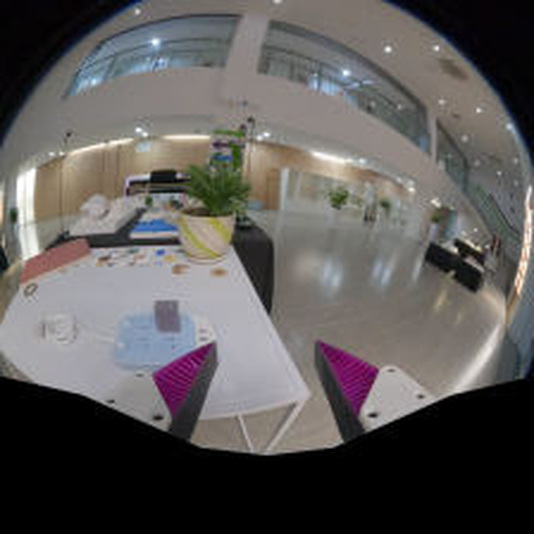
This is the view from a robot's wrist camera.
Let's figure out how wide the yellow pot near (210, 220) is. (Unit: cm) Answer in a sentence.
The yellow pot near (210, 220) is approximately 15.3 centimetres in width.
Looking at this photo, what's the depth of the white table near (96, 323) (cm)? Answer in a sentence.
The depth of the white table near (96, 323) is 29.5 centimetres.
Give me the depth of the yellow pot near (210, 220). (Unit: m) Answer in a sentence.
From the viewpoint of this photo, the yellow pot near (210, 220) is 0.529 metres away.
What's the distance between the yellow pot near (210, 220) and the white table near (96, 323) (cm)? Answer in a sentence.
The distance separating the yellow pot near (210, 220) and the white table near (96, 323) is roughly 38.3 centimetres.
